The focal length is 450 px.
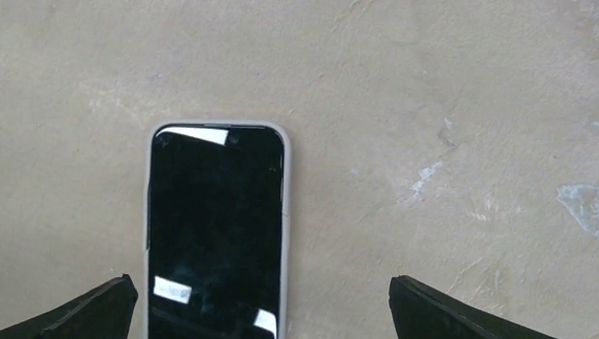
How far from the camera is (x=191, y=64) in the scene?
0.238 metres

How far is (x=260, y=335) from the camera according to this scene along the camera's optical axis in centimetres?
22.8

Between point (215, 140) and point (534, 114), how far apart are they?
161 millimetres

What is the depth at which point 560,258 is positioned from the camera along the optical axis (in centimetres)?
23.3

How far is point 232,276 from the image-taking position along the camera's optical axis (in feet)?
0.750

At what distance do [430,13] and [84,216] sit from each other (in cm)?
21.4

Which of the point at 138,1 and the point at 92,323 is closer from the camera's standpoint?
the point at 92,323

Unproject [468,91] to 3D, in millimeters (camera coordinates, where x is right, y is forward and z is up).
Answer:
(85, 233, 39)

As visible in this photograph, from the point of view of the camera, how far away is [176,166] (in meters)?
0.230

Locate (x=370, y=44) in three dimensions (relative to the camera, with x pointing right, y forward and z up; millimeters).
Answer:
(36, 234, 64)

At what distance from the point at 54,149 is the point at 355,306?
187mm

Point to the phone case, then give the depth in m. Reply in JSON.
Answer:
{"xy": [286, 238], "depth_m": 0.227}

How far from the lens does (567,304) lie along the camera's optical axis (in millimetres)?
233

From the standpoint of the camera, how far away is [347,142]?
236mm

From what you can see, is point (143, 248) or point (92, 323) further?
point (143, 248)

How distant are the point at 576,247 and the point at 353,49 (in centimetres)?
15.1

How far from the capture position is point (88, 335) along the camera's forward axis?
0.337ft
